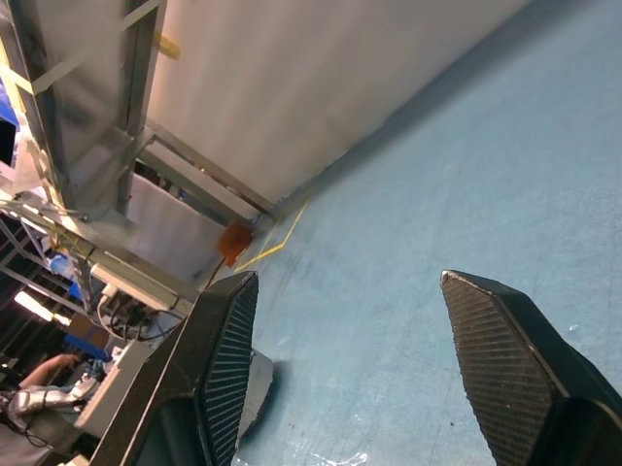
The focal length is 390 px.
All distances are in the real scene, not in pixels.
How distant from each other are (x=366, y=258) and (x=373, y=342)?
0.114m

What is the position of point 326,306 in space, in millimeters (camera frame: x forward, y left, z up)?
(416, -22, -76)

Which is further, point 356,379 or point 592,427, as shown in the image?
point 356,379

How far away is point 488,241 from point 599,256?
73 mm

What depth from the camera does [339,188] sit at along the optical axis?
66.2cm

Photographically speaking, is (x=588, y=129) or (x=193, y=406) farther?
(x=588, y=129)

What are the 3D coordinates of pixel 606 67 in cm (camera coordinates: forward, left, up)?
(25.1, -19.9, 11.1)

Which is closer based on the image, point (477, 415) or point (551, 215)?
point (477, 415)

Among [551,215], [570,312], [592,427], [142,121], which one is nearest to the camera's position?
[592,427]

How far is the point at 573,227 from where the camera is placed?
0.202m

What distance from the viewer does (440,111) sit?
17.73 inches

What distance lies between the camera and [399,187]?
42.8 cm

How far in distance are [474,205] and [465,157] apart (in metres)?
0.072

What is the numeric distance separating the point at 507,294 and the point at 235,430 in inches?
2.46

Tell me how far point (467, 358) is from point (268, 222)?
2.903 ft

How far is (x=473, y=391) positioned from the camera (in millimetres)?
87

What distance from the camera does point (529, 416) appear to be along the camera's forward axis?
6.7cm

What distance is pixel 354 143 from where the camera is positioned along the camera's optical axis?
75.2cm

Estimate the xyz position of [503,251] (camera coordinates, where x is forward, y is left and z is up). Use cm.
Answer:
(23.5, -12.1, -1.0)

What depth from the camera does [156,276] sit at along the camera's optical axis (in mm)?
935

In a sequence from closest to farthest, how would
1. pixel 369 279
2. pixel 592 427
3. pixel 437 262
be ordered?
1. pixel 592 427
2. pixel 437 262
3. pixel 369 279

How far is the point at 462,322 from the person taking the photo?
9.3 centimetres
